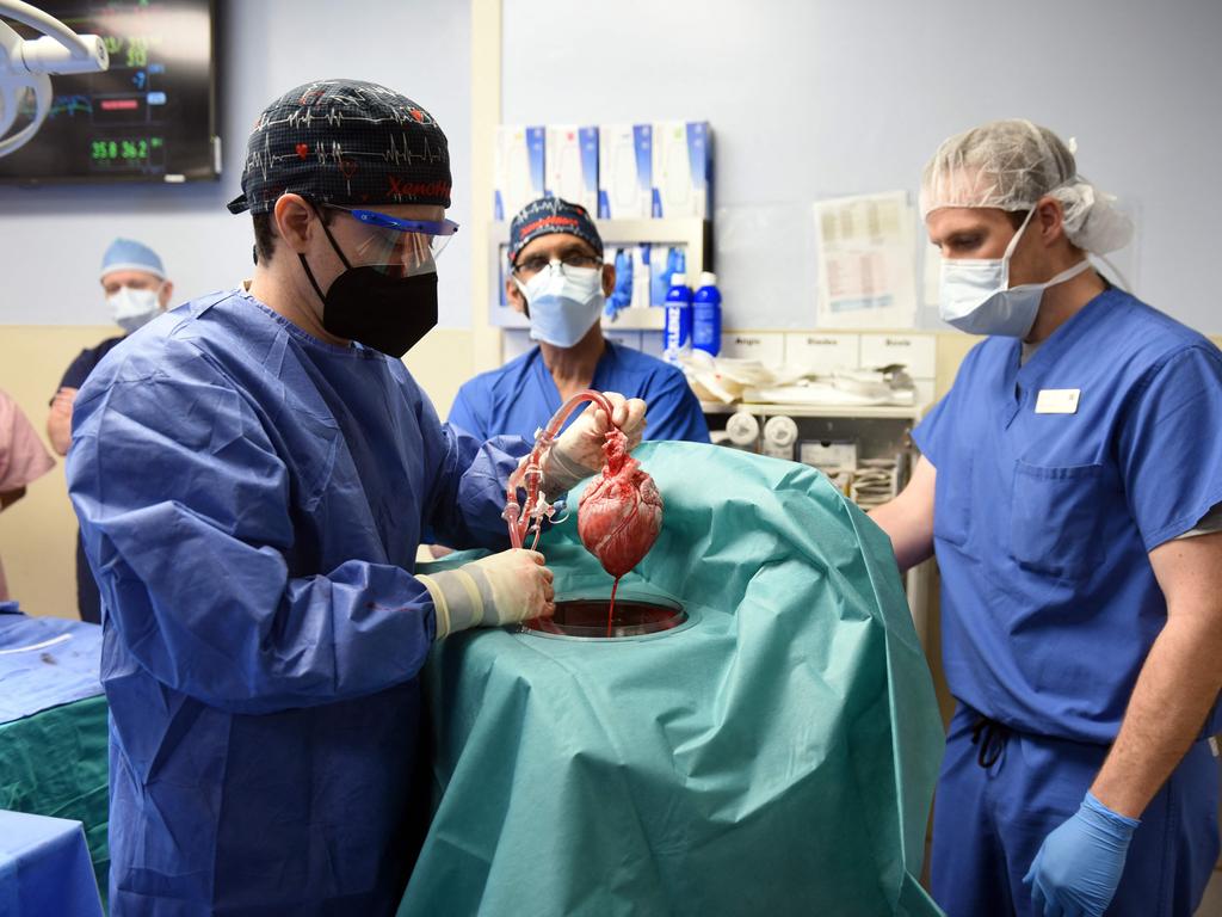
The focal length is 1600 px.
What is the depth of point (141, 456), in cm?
163.8
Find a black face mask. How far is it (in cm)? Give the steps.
Position in the image: (376, 306)
Edge pixels: (306, 275), (436, 324)
Apparent size = √((436 − 306)² + (324 − 275)²) = 139 px
True size ≈ 16.1 cm
Distance = focal length × true size ÷ apparent size = 1600 × 16.1 ÷ 139 = 185.3 cm
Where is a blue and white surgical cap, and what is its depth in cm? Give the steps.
Position in the image: (1023, 180)
Edge pixels: (937, 151), (1130, 223)
Apparent size = √((1130 − 937)² + (223 − 151)²) = 206 px
True size ≈ 30.1 cm
Distance = focal length × true size ÷ apparent size = 1600 × 30.1 ÷ 206 = 233.8 cm
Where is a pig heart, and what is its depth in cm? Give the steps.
Position in the image: (619, 510)
Edge pixels: (617, 578), (621, 434)
Apparent size = √((621 − 617)² + (578 − 434)²) = 144 px
True size ≈ 17.2 cm
Distance = focal length × true size ÷ apparent size = 1600 × 17.2 ÷ 144 = 191.1 cm
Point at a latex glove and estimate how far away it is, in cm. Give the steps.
Position in the image: (492, 592)
Edge pixels: (433, 603), (551, 580)
Apparent size = √((551 − 433)² + (603 − 580)²) = 120 px
True size ≈ 13.6 cm
Distance = focal length × true size ÷ apparent size = 1600 × 13.6 ÷ 120 = 181.3 cm
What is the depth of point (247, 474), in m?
1.654
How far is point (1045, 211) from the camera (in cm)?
234.3
